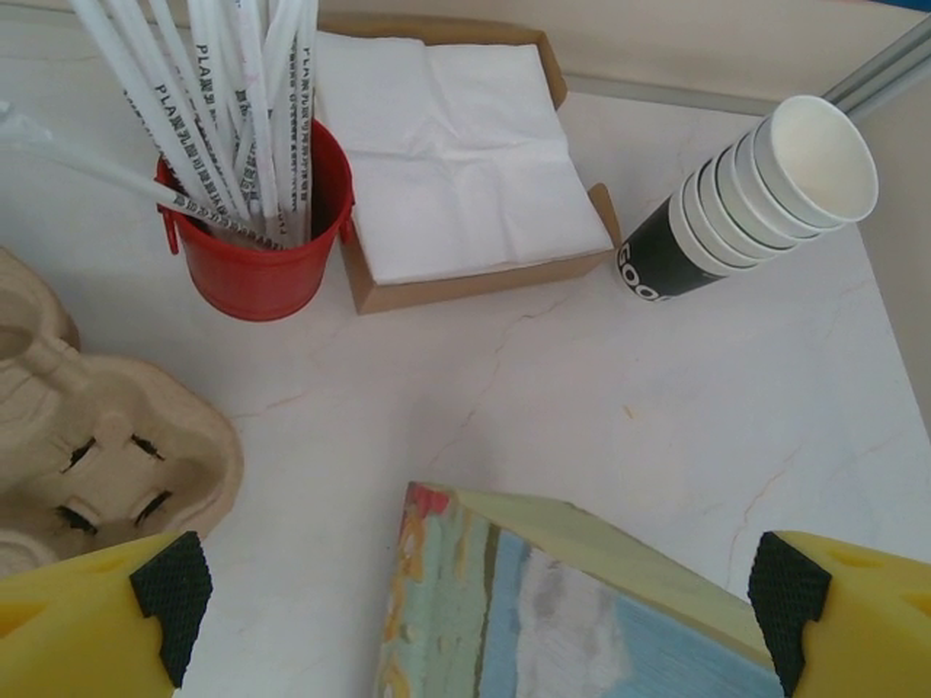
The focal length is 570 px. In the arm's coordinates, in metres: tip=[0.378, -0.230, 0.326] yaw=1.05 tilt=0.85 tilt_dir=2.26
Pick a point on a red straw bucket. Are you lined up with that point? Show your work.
Red straw bucket: pixel (262, 231)
Where the gripper would land if lowered straight down: (300, 548)
Error right in the image ~ -0.044 m
Error up in the image ~ 0.185 m
Image right, in the arm's axes = (cos(yaw), sin(yaw)) = (cos(1.05), sin(1.05)) = (0.498, 0.867)
Image up, in the arm's axes = (-sin(yaw), cos(yaw)) = (-0.867, 0.498)
Move = error right * image right + error up * image up = -0.044 * (0.498, 0.867) + 0.185 * (-0.867, 0.498) = (-0.182, 0.054) m
Goal = tip + move = (0.378, -0.230) + (-0.182, 0.054) = (0.196, -0.176) m
Distance to move = sqrt((-0.182)**2 + 0.054**2) = 0.190 m
Lined up (within 0.02 m)? 0.190 >= 0.02, so no
